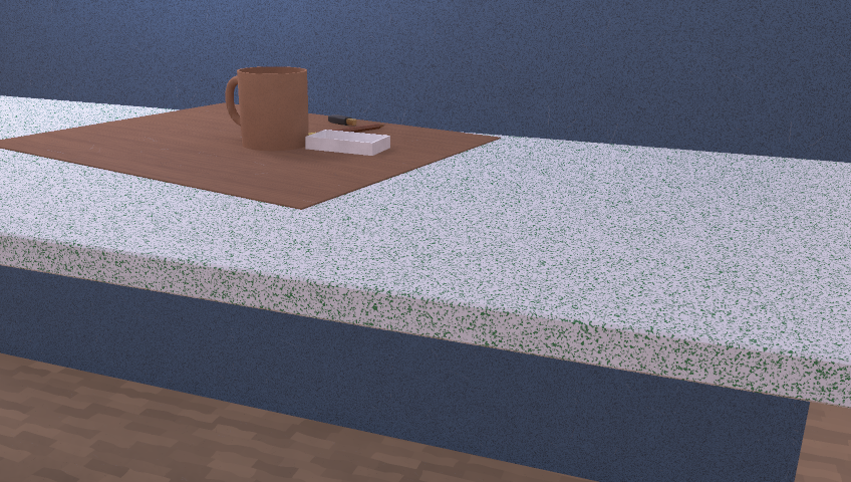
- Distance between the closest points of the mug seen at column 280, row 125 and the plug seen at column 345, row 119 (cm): 10.6 centimetres
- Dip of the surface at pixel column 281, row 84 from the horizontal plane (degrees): 90°
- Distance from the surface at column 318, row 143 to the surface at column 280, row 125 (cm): 4.7 centimetres
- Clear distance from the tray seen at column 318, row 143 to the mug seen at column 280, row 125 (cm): 0.7 centimetres
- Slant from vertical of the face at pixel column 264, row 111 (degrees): 0°
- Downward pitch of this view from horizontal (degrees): 19°
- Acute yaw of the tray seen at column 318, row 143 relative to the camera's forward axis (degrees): 69°
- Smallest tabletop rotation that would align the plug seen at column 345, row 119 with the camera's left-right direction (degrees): 40°
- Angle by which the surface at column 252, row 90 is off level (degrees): 90°
